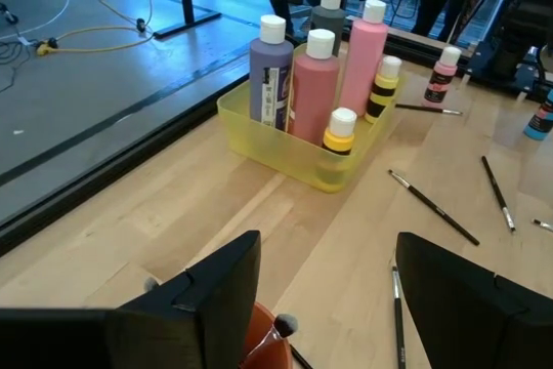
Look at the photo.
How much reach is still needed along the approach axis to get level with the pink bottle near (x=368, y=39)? Approximately 0.393 m.
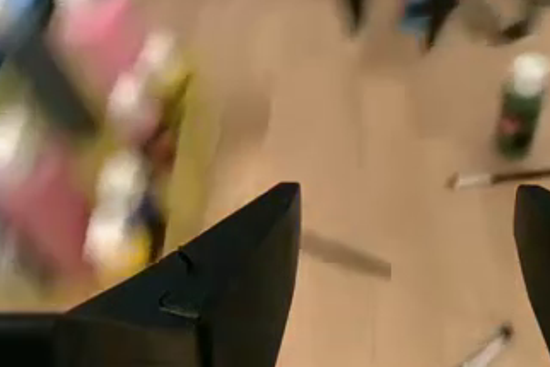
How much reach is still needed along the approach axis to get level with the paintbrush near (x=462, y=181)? Approximately 0.332 m.
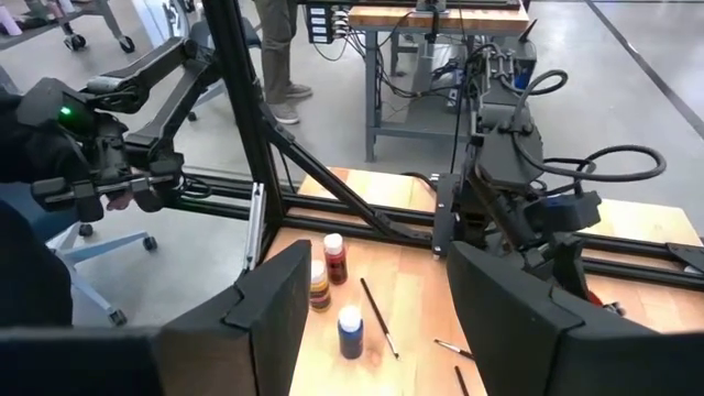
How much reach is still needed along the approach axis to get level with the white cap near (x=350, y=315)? Approximately 0.272 m.
